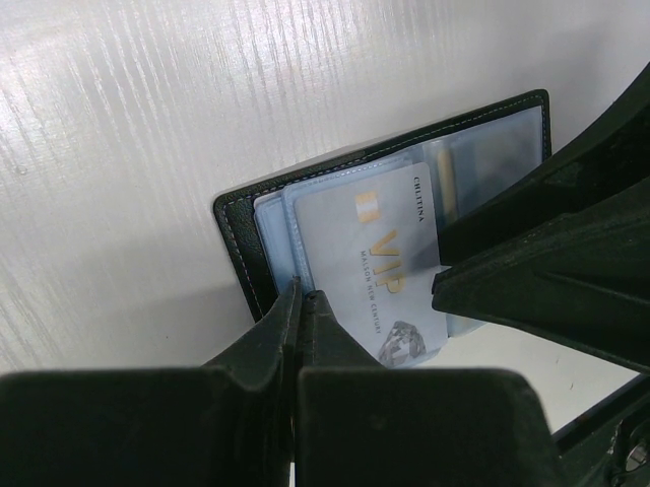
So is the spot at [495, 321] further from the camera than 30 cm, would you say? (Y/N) N
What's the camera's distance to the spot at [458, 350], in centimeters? 21 cm
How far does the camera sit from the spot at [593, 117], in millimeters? 202 mm
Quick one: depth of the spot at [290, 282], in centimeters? 15 cm
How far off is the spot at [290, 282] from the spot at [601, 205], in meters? 0.10 m
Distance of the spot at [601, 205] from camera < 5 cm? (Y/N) N
